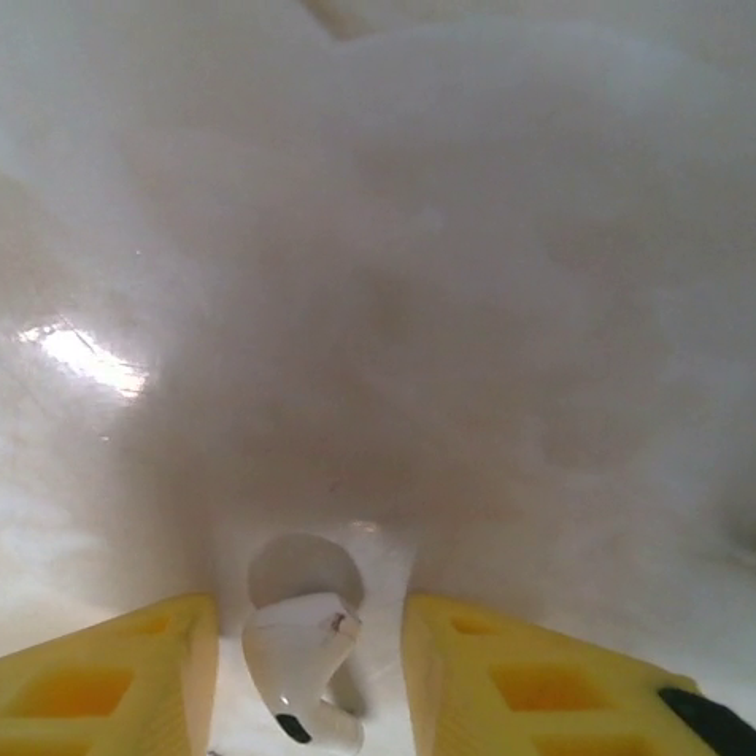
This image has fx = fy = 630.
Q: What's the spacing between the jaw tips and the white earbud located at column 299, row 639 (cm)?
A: 1.1 cm in a straight line.
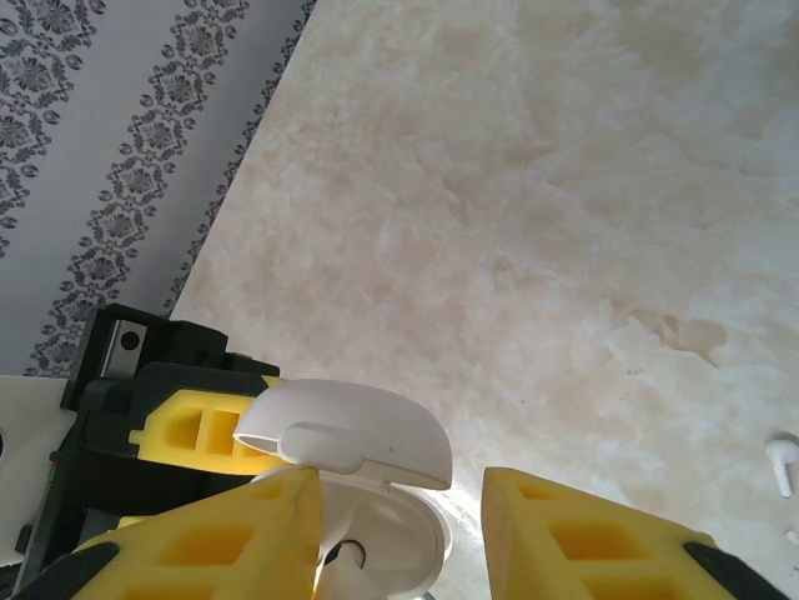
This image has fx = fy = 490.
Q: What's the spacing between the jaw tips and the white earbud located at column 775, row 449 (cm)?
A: 31.1 cm in a straight line.
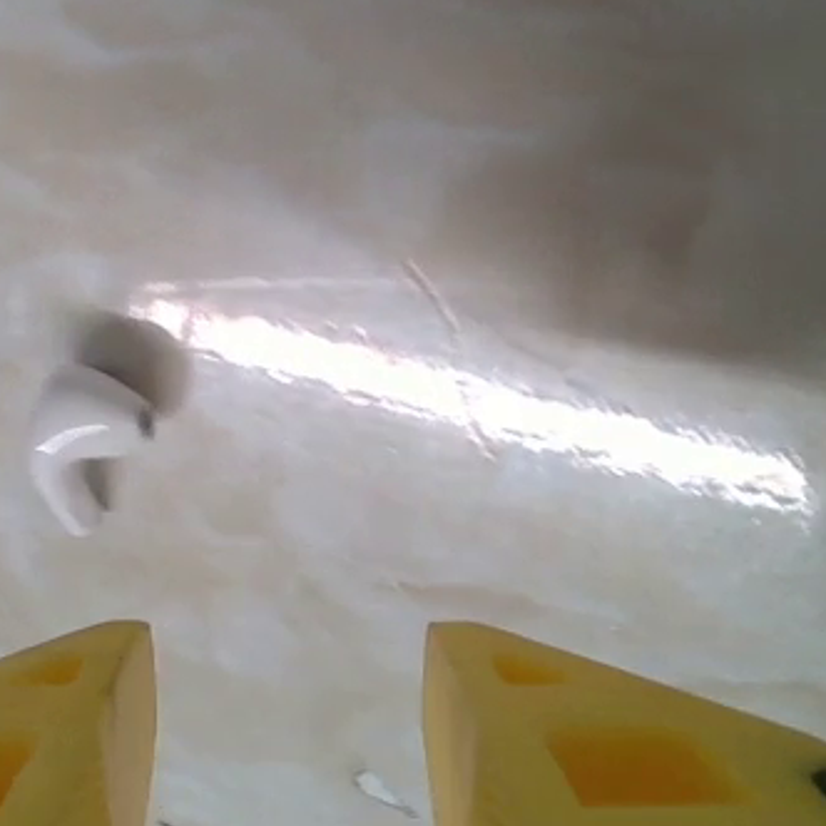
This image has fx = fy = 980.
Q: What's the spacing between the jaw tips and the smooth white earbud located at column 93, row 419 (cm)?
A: 5.6 cm in a straight line.
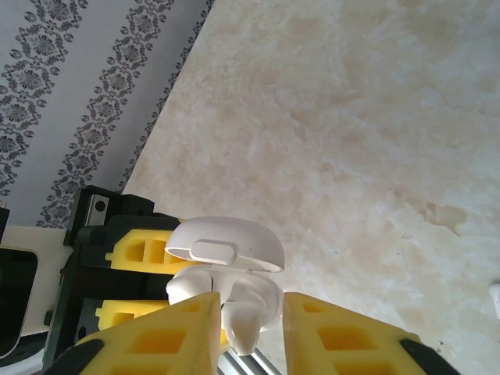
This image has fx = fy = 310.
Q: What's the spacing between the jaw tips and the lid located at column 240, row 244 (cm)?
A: 2.6 cm in a straight line.
